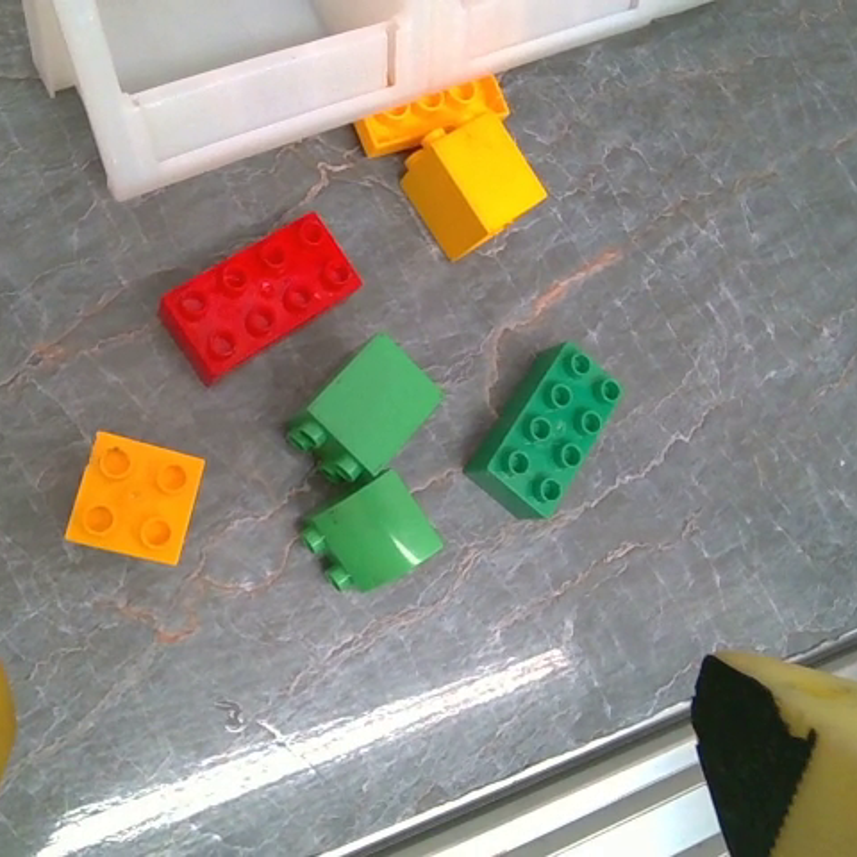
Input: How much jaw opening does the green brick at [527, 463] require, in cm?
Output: About 3.5 cm, judging by the image.
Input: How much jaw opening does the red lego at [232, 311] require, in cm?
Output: About 3.1 cm, judging by the image.
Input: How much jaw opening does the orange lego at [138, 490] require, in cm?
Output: About 3.1 cm, judging by the image.
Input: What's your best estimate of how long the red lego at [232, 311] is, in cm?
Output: Roughly 6.5 cm.
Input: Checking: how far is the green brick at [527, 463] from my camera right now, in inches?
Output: 10.0 in, roughly.
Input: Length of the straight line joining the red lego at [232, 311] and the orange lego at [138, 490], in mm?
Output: roughly 70 mm
